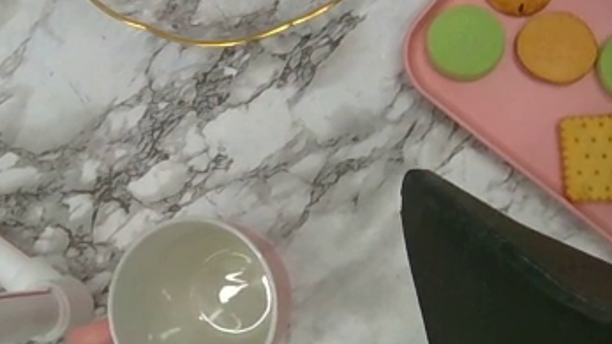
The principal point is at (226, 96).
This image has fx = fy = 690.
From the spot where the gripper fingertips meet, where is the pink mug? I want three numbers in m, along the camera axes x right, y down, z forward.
(-0.010, 0.105, 0.264)
